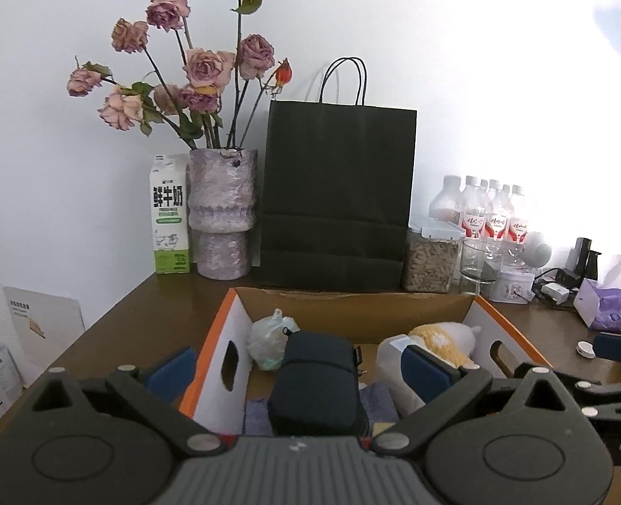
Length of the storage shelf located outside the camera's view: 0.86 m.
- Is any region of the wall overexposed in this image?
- Yes, the wall towards the upper right is very bright and appears washed out.
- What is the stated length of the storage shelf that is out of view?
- 0.86 m
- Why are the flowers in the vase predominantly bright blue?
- The flowers are not bright blue; they are mostly dusty pink and mauve.
- From the camera, how far is the milk carton at pixel (169,215)?
- 56.8 cm.
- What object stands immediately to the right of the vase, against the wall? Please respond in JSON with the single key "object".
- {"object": "black paper bag"}
